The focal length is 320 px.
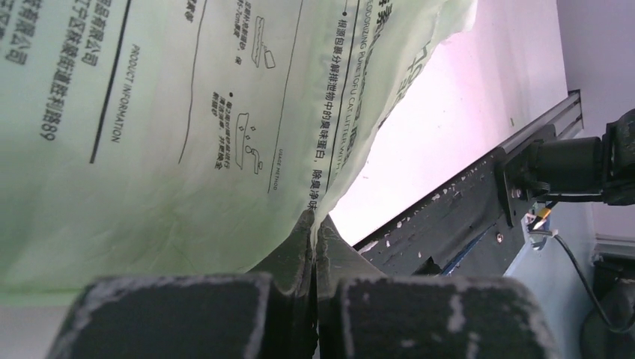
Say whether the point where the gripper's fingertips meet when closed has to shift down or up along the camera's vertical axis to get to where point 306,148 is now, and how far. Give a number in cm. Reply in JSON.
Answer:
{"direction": "up", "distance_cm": 3.4}

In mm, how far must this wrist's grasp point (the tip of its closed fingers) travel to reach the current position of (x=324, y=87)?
67

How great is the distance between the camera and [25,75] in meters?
0.097

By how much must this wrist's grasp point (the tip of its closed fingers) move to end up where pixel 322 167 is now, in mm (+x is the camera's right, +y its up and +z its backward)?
(3, 24, -8)

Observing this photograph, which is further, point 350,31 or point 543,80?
point 543,80

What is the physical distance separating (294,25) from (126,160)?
0.105 meters

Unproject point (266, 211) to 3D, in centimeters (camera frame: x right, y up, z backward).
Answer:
(-2.5, -1.5, -15.4)

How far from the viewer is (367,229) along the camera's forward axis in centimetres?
20.4

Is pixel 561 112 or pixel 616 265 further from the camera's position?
pixel 616 265

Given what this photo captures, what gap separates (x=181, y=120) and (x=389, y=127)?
14.1 centimetres

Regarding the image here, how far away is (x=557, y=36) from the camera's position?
0.520 m

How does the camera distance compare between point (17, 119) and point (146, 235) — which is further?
point (146, 235)

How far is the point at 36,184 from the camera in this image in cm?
9.9

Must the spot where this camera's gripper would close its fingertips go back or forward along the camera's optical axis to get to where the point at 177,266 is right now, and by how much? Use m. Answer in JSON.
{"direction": "back", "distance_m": 0.019}

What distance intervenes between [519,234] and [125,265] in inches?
14.97

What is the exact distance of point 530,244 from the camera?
1.257 feet

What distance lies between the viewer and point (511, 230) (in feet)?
1.127

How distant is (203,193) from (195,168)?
0.036 ft

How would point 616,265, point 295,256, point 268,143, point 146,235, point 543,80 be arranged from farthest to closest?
point 616,265 → point 543,80 → point 268,143 → point 146,235 → point 295,256

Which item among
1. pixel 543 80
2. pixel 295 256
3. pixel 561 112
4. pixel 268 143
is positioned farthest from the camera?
pixel 561 112

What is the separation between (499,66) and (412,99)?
184 millimetres

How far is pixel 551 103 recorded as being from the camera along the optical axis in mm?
479

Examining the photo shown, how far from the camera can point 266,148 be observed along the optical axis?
6.09 inches

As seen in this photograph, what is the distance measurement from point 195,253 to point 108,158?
50 mm

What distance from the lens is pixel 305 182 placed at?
0.526 ft

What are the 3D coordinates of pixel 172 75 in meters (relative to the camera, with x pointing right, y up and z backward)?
(-0.057, 0.041, -0.125)

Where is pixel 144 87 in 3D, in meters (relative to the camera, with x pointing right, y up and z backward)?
(-0.065, 0.034, -0.118)
